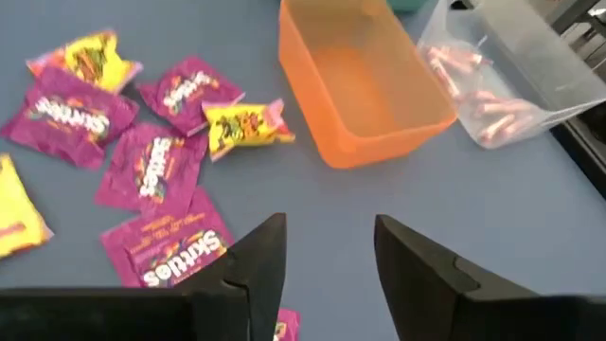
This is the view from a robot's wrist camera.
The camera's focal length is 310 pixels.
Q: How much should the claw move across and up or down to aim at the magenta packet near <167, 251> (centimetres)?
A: 11.4 to the left; 8.1 down
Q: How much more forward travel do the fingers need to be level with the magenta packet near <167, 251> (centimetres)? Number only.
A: 9.8
